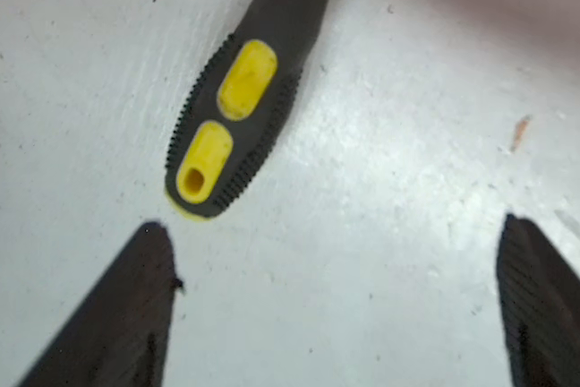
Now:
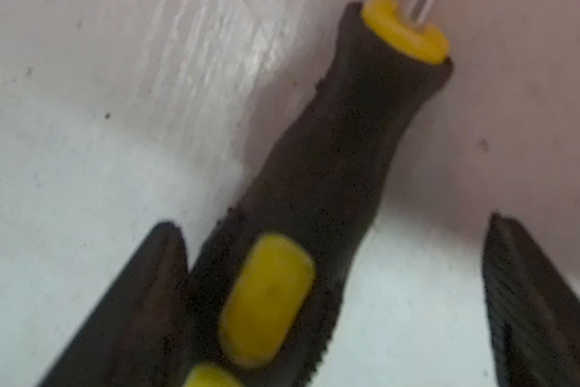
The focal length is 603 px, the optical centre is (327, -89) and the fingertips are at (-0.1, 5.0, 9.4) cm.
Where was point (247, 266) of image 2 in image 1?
[236, 60]
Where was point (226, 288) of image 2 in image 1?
[223, 74]
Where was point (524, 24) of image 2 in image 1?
out of view
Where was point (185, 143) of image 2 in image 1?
[204, 16]
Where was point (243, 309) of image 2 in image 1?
[232, 84]
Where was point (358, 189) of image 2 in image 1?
[307, 14]
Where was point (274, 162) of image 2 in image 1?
[255, 2]
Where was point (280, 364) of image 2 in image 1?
[254, 120]
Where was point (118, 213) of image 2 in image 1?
[156, 70]
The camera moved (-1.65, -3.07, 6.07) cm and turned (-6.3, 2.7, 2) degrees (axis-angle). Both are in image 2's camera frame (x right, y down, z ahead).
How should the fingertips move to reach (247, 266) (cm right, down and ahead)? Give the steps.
Match in image 1: (236, 60)
Lens distortion: small
Corrected for the turn = (236, 60) rotated by (6.3, -2.7, -2) degrees = (213, -4)
Disparity in y = -4 - 266 = -270 px
Pixels from centre = -4 - (-89) = 85 px
Depth = (focal length × move down - pixels from centre × move ahead) / disparity = (603 × (-3.07) - 85 × 6.07) / (-270) = (-1851.21 - 515.95) / (-270) = -2367.16 / (-270) = 8.8 cm
Right of the camera ≈ -1.2 cm
Down from the camera ≈ 4.8 cm
Offset = (right, down, depth) - fingertips = (-1.2, 4.8, 8.8) - (-0.1, 5.0, 9.4) = (-1.1, -0.2, -0.6) cm
Would closing now pinch that exact spot? yes
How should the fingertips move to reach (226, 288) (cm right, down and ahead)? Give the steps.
Match in image 1: (223, 74)
Lens distortion: small
Corrected for the turn = (223, 74) rotated by (6.3, -2.7, -2) degrees = (201, 10)
Disparity in y = 10 - 288 = -278 px
Pixels from centre = 10 - (-89) = 99 px
Depth = (focal length × move down - pixels from centre × move ahead) / disparity = (603 × (-3.07) - 99 × 6.07) / (-278) = (-1851.21 - 600.93) / (-278) = -2452.14 / (-278) = 8.8 cm
Right of the camera ≈ -1.5 cm
Down from the camera ≈ 5.2 cm
Offset = (right, down, depth) - fingertips = (-1.5, 5.2, 8.8) - (-0.1, 5.0, 9.4) = (-1.4, 0.2, -0.6) cm
Would closing now pinch that exact spot? yes
